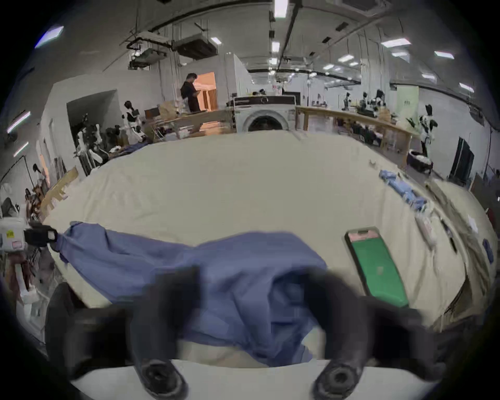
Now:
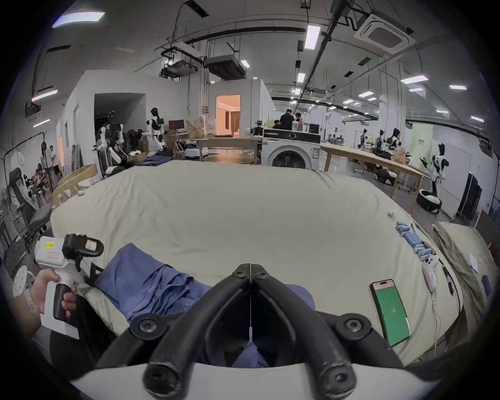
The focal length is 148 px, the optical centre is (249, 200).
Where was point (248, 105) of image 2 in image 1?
[224, 81]
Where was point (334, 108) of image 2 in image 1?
[315, 74]
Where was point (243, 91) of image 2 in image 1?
[216, 68]
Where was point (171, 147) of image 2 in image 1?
[151, 136]
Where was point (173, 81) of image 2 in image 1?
[143, 71]
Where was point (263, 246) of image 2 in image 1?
[217, 199]
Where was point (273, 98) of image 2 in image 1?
[249, 71]
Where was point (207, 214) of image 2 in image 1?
[168, 181]
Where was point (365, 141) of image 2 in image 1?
[349, 104]
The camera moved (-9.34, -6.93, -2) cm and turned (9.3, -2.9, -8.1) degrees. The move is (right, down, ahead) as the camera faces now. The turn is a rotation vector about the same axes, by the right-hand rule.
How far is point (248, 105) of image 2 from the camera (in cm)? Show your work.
In image 1: (224, 81)
Lens distortion: too large to triangulate
Depth by eye ≈ 539.7 cm
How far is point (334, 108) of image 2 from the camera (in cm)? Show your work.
In image 1: (315, 74)
Lens distortion: too large to triangulate
Depth by eye ≈ 578.6 cm
